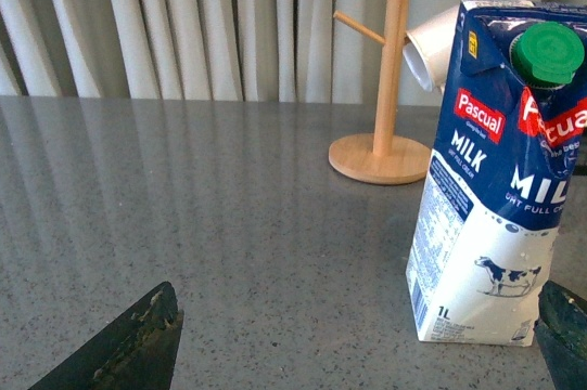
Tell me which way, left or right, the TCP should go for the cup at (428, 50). right
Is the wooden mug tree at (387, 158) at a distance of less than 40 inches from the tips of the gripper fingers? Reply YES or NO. YES
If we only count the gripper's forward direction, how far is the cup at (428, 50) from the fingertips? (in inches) 14.3 inches
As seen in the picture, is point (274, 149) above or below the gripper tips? above
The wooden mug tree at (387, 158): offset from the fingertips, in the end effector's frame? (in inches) right 3.2 inches, then down 5.6 inches, then forward 14.9 inches
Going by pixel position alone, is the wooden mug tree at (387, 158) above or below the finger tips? above
